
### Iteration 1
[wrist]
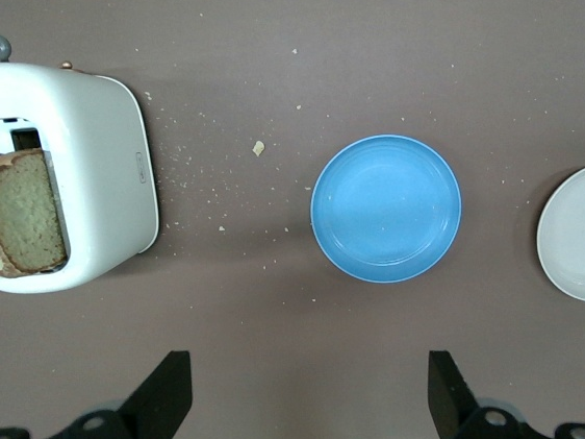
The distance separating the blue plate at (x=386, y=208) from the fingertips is 40 cm.
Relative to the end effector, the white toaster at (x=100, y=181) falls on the left.
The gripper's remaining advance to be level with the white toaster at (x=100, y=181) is 25 cm.

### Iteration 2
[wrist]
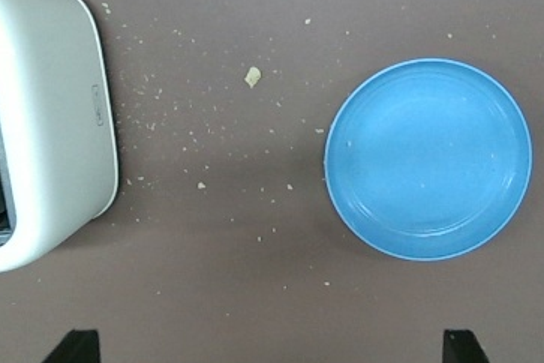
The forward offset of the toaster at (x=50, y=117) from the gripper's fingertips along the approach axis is 28 cm.
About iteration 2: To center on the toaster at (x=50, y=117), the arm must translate left.
